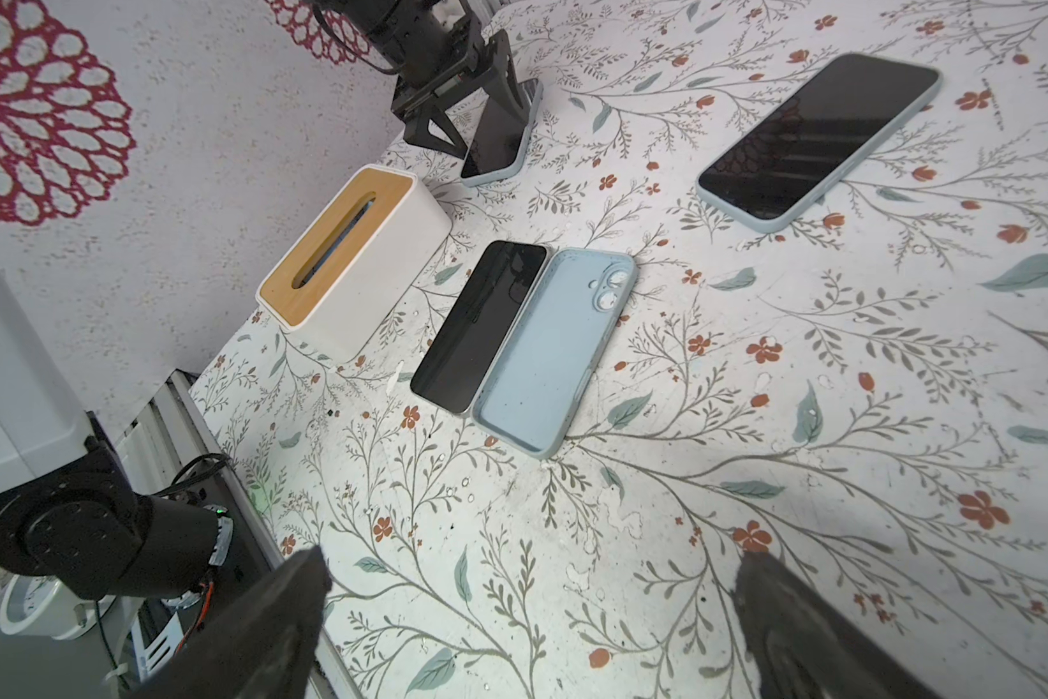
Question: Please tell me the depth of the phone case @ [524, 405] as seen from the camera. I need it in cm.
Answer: 30.1 cm

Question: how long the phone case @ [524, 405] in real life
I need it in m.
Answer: 0.154 m

